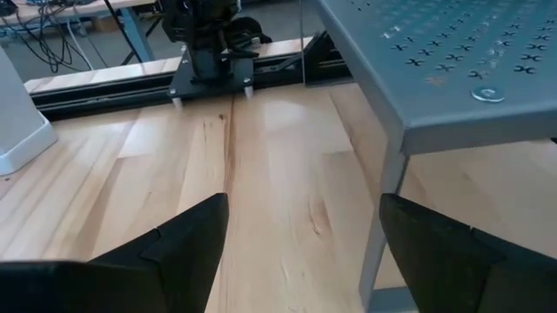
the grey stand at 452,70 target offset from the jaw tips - right 5.5 centimeters, up 5.1 centimeters and forward 1.5 centimeters
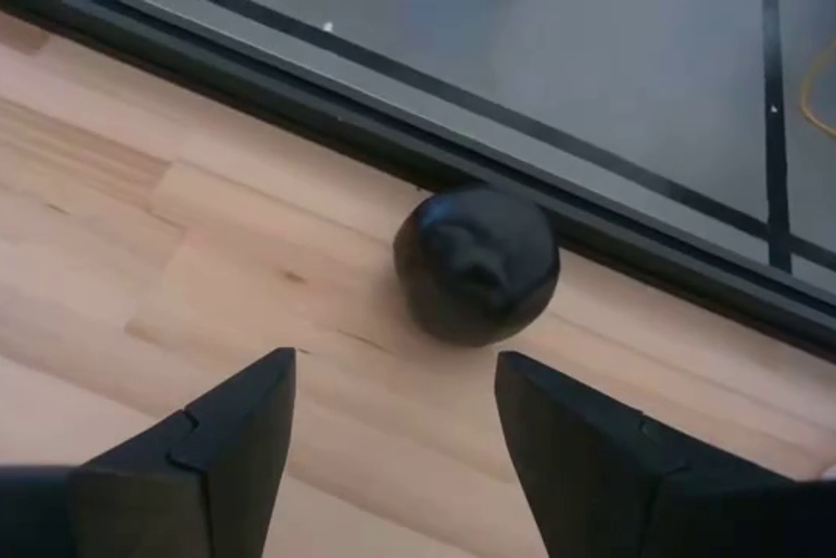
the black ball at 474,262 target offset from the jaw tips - right 2.7 centimeters, up 0.4 centimeters and forward 5.9 centimeters
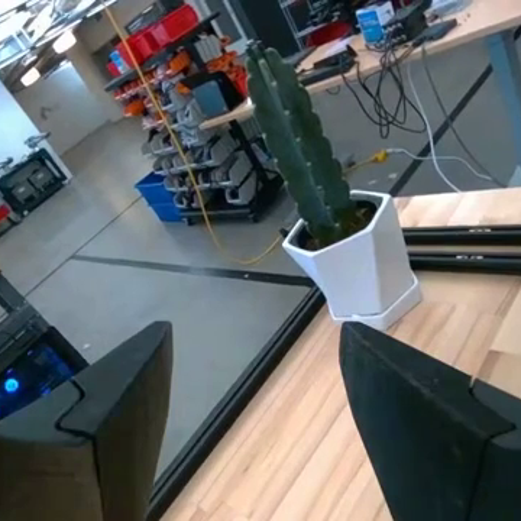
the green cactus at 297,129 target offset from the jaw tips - right 7.7 centimeters, up 2.0 centimeters and forward 43.8 centimeters
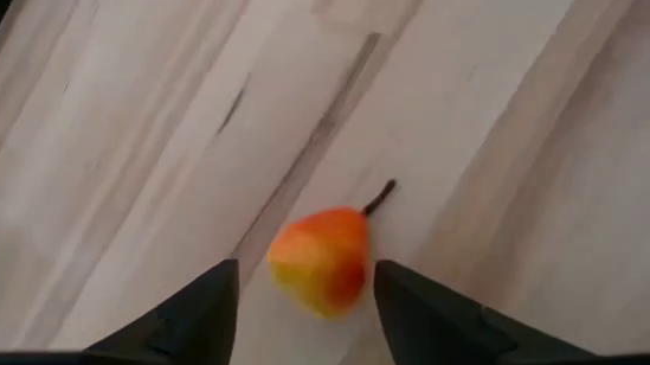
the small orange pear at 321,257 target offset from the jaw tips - right 0.4 centimeters, up 0.5 centimeters and forward 0.4 centimeters
